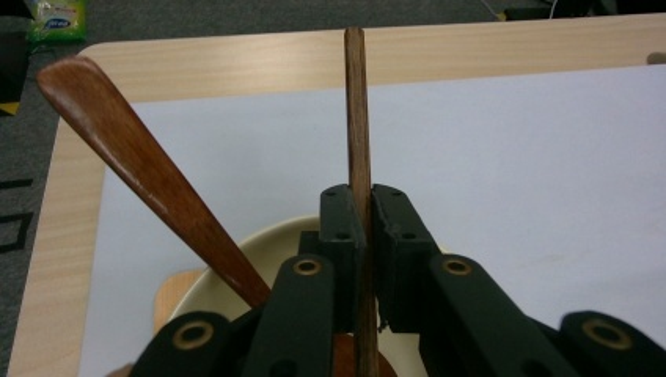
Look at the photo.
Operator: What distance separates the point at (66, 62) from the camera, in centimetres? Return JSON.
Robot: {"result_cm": 9.4}
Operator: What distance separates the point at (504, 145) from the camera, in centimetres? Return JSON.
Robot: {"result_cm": 24.4}
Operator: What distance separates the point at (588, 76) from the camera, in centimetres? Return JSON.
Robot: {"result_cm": 28.8}
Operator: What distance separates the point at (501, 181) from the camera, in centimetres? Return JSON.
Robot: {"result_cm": 22.9}
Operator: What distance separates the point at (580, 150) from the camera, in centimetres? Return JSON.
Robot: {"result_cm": 24.9}
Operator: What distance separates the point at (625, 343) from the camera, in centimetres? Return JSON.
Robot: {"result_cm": 5.1}
